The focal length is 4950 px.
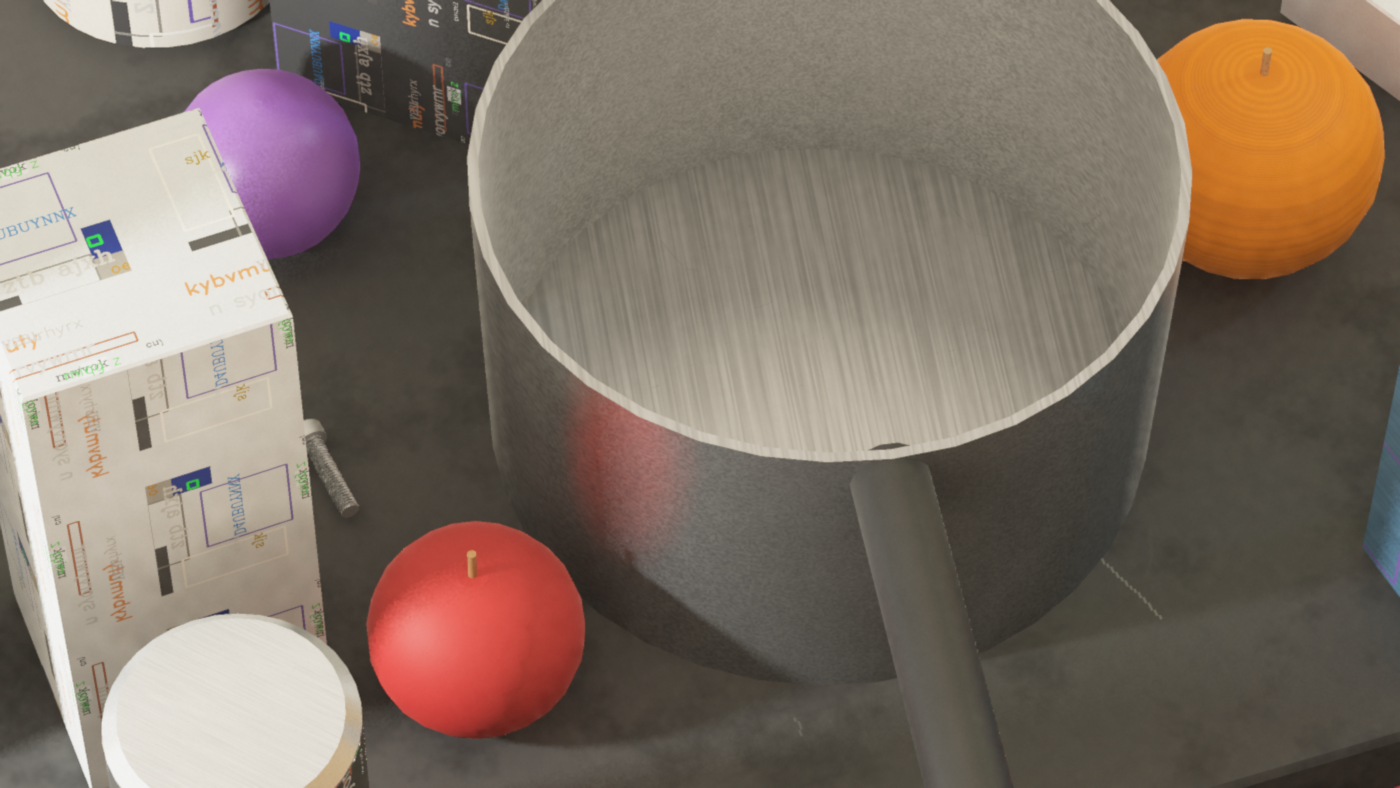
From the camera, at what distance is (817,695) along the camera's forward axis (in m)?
1.401

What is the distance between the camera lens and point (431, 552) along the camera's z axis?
4.479ft

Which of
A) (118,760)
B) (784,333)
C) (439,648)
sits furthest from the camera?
(784,333)

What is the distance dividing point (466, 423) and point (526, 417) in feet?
0.275

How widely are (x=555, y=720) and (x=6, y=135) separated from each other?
0.891ft

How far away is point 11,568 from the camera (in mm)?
1402

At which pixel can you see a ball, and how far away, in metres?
(283,155), 1.449 metres

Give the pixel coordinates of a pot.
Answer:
[829, 316]

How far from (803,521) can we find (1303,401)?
0.200 metres

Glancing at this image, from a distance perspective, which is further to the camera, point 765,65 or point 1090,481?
point 765,65

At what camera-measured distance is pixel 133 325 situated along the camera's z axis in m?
1.240

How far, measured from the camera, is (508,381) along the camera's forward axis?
1.376 meters

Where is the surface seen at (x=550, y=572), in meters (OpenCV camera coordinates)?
(-0.041, 0.049, 1.367)

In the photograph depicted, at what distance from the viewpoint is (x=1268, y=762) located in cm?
138.9

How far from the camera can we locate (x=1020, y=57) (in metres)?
1.447

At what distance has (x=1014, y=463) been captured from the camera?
52.45 inches

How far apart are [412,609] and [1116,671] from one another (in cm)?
20.4

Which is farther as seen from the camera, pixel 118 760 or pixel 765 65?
pixel 765 65

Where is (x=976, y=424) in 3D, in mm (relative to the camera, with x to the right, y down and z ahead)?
(81, 9, 1452)
